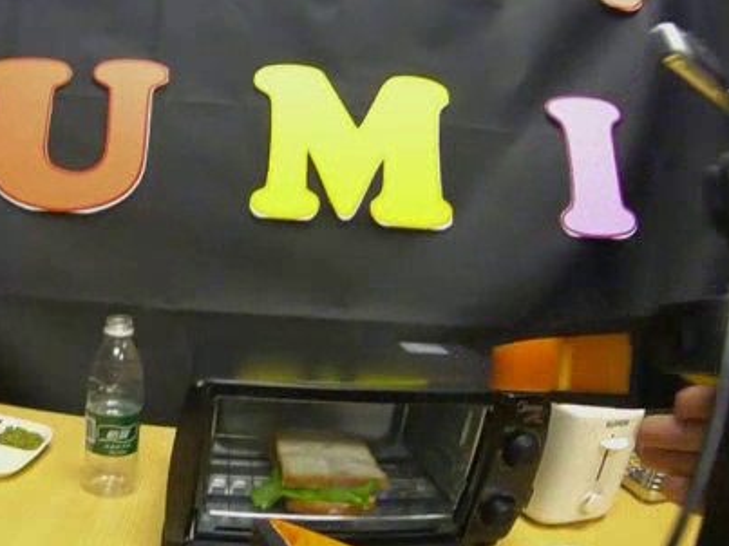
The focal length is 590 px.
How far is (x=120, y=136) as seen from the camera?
821 millimetres

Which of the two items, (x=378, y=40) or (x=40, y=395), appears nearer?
(x=40, y=395)

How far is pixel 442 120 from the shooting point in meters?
0.972

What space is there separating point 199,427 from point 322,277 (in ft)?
1.663

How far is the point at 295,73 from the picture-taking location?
0.910m

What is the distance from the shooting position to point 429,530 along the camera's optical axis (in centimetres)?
49.3

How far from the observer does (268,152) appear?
897mm

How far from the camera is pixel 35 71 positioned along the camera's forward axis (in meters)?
0.769

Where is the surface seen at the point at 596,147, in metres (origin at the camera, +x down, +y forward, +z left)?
(-0.255, 1.018, -0.460)

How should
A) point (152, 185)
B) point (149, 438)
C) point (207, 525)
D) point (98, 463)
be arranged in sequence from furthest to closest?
point (152, 185) > point (149, 438) > point (98, 463) > point (207, 525)

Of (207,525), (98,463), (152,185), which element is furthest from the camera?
(152,185)

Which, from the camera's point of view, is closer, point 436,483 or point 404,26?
point 436,483

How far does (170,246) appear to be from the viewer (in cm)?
84.8

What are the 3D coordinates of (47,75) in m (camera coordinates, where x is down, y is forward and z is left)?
(-0.375, 0.777, 0.479)

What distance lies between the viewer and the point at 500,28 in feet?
3.286

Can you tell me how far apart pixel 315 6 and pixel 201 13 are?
0.201 metres

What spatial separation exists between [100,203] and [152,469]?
472 mm

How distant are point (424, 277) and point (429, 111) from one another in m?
0.317

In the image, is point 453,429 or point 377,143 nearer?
point 453,429

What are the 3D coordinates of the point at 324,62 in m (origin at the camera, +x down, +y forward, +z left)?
(-0.399, 0.927, 0.043)

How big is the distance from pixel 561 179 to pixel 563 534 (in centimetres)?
67.2

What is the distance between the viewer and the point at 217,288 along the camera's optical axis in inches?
34.24

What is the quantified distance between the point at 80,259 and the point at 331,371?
1.697 feet
